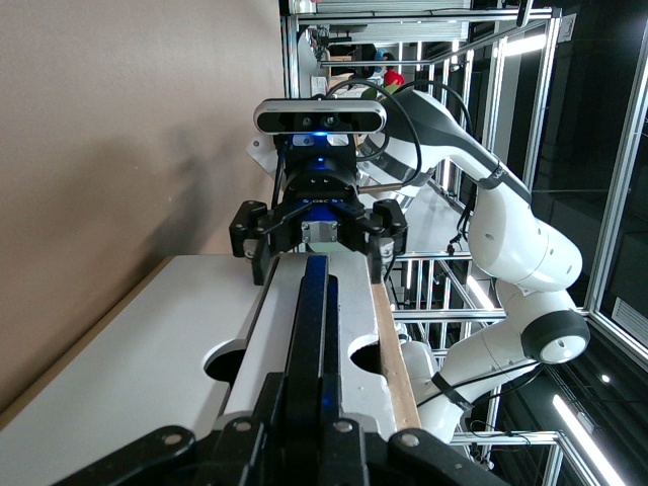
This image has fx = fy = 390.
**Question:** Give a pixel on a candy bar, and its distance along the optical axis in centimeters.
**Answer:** not visible

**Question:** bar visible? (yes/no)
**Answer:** yes

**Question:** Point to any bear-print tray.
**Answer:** not in view

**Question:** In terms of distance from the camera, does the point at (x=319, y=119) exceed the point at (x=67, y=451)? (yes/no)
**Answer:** yes

